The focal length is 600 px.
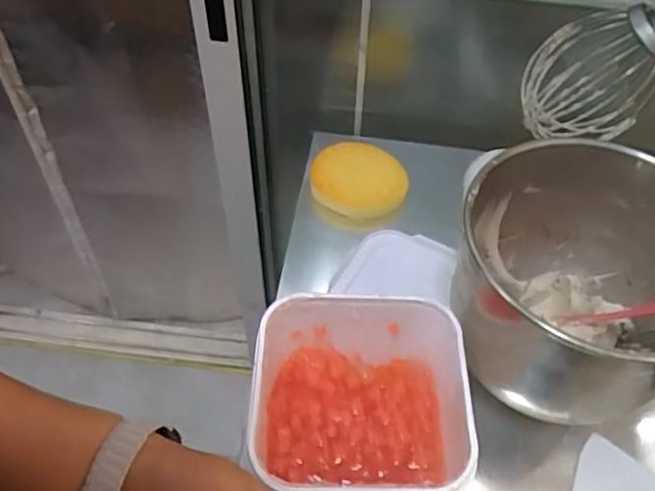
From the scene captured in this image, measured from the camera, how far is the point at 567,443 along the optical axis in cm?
58.1

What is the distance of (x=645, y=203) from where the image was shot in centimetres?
55.5

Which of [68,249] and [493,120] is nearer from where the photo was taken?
[493,120]

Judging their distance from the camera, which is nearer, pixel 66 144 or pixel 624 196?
pixel 624 196

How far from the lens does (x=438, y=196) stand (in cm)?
85.0

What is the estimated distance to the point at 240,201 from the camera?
3.903 ft

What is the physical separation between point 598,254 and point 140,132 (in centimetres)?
79.9

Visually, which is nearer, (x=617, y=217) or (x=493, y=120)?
(x=617, y=217)

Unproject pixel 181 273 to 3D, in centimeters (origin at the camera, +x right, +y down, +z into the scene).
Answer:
(-33.1, 6.6, 139.8)

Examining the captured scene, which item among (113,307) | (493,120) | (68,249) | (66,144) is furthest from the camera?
(113,307)

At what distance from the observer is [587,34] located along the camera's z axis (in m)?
0.567

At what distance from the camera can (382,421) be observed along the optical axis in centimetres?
53.4

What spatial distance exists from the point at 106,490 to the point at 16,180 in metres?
1.113

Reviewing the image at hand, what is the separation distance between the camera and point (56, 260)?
148.7 centimetres

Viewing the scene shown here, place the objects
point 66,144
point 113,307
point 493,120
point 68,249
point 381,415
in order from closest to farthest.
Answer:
point 381,415 < point 493,120 < point 66,144 < point 68,249 < point 113,307

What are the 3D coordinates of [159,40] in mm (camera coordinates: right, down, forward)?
(-305, -375, 1123)

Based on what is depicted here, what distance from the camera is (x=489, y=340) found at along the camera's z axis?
513 mm

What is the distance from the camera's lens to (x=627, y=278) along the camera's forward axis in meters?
0.616

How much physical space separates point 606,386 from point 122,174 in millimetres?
948

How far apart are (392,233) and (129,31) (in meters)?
0.699

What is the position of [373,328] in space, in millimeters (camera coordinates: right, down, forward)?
(43, 77, 555)

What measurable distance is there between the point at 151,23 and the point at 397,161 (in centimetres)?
56.7

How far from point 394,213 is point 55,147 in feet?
2.418
